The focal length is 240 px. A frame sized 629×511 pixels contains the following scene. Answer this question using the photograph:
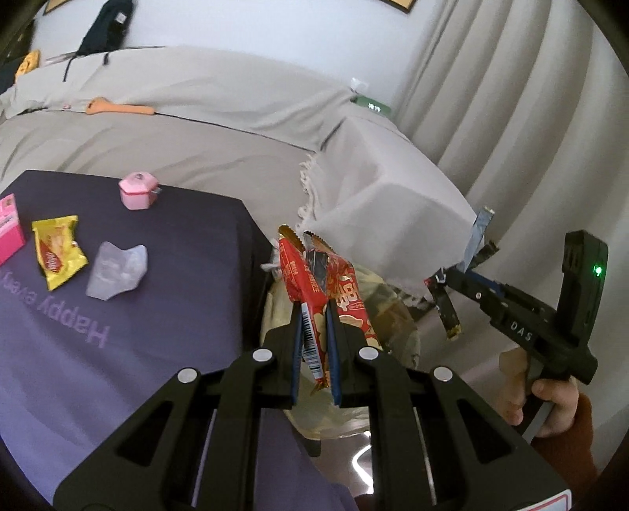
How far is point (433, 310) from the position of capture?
503mm

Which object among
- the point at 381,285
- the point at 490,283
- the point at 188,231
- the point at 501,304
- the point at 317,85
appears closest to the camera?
the point at 501,304

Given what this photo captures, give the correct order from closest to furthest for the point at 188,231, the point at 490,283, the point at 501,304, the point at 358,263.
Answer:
the point at 501,304 → the point at 490,283 → the point at 188,231 → the point at 358,263

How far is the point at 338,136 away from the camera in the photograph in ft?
2.200

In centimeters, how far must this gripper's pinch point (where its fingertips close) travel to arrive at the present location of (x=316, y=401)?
14.8

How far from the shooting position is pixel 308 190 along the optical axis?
0.598m

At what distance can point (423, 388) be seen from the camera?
62 mm

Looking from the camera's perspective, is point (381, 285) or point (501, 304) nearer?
point (501, 304)

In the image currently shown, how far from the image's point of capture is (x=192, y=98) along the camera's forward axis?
27.37 inches

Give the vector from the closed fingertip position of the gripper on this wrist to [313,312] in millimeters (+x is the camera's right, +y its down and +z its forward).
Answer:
(1, -7, -23)

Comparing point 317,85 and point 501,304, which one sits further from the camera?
point 317,85

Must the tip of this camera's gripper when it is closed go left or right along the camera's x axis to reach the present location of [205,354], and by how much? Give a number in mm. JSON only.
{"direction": "left", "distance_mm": 101}

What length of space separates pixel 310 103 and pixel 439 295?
810 millimetres

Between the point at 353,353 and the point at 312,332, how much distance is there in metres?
0.028

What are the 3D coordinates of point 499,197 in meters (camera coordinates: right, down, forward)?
(0.398, -0.114, 0.389)

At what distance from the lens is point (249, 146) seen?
0.668 meters

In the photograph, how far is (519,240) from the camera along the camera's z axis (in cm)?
32.0

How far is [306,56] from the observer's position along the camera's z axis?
823 millimetres

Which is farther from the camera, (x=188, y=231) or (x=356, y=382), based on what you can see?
(x=188, y=231)

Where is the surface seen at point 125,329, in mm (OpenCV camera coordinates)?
(-185, 78, 177)

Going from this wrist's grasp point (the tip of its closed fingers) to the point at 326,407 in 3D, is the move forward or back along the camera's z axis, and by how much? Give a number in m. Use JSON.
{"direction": "forward", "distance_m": 0.081}

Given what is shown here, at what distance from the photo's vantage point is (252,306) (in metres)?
0.296

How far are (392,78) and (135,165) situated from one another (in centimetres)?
110.4

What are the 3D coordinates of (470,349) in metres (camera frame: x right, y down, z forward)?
(0.336, 0.209, 0.400)

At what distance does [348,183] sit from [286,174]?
23.6 centimetres

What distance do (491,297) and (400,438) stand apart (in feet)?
0.557

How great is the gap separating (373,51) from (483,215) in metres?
1.062
